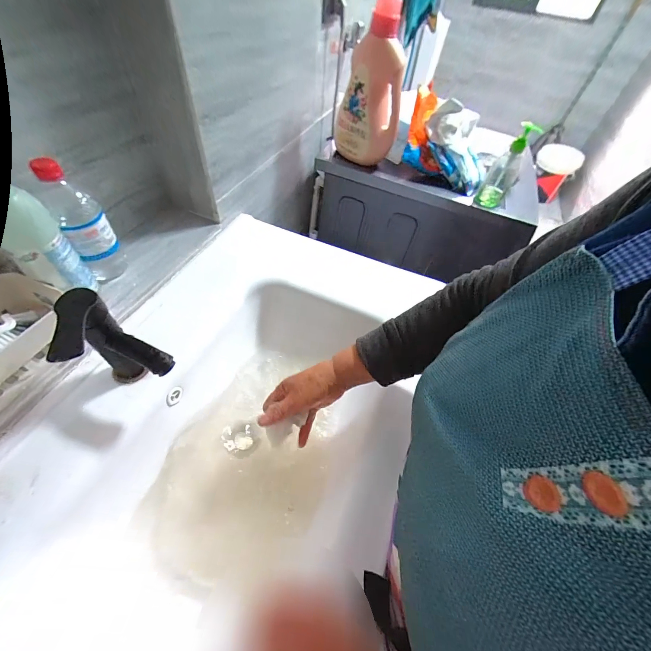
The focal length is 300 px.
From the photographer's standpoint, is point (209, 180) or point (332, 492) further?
point (209, 180)

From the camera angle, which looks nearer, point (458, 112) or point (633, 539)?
point (633, 539)

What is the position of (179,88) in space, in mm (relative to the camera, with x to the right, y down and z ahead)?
(-213, -346, 431)

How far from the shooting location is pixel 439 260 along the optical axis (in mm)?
869

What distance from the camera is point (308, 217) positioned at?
93.1cm

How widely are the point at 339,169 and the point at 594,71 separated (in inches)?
88.56

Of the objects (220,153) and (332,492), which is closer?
(332,492)

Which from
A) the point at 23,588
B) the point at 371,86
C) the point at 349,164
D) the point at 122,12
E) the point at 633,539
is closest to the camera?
the point at 633,539

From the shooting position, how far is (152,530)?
1.303 feet

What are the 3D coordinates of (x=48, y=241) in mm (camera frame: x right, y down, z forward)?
(-338, -103, 361)

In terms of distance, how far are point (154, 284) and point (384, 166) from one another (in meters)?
0.598

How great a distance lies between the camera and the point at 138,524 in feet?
1.289

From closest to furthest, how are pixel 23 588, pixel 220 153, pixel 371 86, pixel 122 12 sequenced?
pixel 23 588 < pixel 122 12 < pixel 220 153 < pixel 371 86

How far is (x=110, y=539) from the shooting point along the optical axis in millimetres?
368

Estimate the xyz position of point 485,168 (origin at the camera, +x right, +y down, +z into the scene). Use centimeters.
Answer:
(39.4, -38.7, 72.8)

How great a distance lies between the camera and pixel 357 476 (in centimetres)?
39.7

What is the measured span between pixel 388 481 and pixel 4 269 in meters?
0.586

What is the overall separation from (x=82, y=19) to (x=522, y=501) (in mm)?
708

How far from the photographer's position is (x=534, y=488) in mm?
146

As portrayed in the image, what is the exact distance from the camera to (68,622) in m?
0.301

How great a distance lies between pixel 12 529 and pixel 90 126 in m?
0.533

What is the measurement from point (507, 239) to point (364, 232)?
0.375m

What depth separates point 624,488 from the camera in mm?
114
